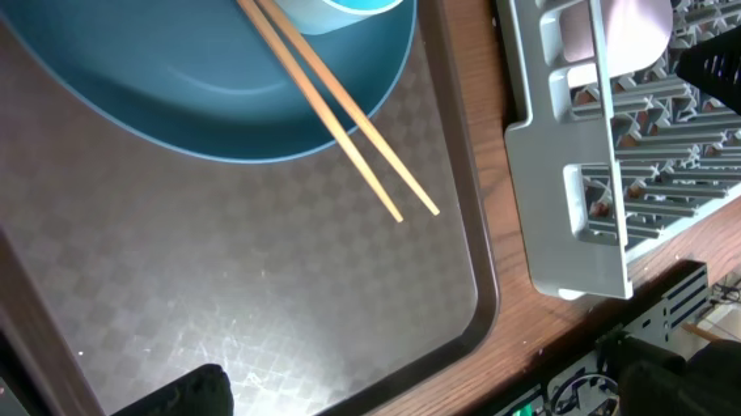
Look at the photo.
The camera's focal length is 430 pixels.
Q: Turning the picture 90 degrees clockwise into portrait, which half would hold the tray at pixel (242,267), the bottom or top?
[A] top
[B] bottom
A: [A]
Q: To move the tray at pixel (242,267) farther from the middle of the picture, which way would it have to go, left or right?
[A] right
[B] left
A: [B]
